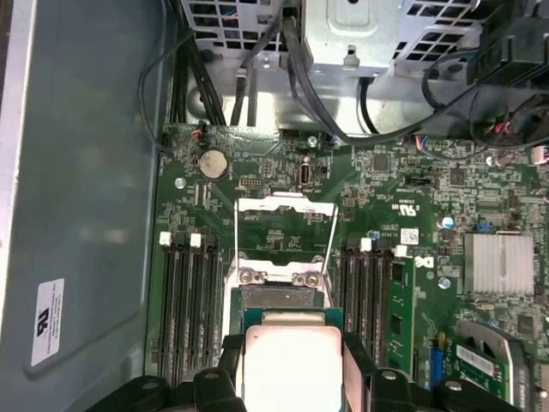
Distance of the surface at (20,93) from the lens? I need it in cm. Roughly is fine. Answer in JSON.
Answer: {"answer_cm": 10}
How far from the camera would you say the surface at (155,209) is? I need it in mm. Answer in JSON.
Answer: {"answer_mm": 245}
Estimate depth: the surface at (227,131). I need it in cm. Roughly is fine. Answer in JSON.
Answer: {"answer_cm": 25}
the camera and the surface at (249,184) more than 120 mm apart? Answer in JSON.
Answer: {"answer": true}
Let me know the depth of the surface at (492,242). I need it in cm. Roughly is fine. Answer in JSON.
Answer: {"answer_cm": 24}
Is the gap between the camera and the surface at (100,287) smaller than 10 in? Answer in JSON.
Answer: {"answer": true}
